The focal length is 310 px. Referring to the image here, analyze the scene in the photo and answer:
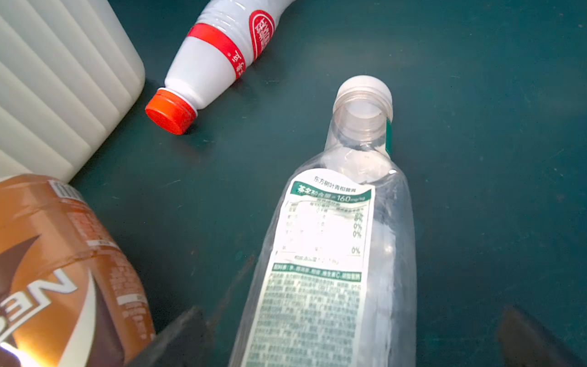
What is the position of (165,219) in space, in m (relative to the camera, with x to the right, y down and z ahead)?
(-0.079, 0.020, 0.220)

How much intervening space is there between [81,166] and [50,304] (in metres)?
0.14

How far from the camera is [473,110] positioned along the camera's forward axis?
21.0 centimetres

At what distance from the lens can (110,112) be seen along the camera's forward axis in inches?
10.13

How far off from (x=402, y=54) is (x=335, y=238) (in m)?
0.20

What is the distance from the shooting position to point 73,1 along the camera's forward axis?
0.21 m

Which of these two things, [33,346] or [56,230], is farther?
[56,230]

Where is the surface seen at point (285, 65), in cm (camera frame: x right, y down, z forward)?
(-0.6, -10.3, 28.0)

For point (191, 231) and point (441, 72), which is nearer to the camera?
point (191, 231)

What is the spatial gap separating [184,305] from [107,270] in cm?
4.6

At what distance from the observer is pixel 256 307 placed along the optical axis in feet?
0.40

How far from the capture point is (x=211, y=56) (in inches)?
9.59

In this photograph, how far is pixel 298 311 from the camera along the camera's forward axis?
11.8cm

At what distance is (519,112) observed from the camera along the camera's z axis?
0.656 ft

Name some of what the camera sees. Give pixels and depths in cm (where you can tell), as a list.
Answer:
- clear bottle (334, 275)
- brown bottle (35, 299): 14.3 cm
- white bottle (233, 34): 24.9 cm

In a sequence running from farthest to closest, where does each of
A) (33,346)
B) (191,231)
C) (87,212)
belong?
(191,231) > (87,212) > (33,346)

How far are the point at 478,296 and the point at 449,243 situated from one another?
0.096 ft

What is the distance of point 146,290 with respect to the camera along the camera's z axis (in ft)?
0.65
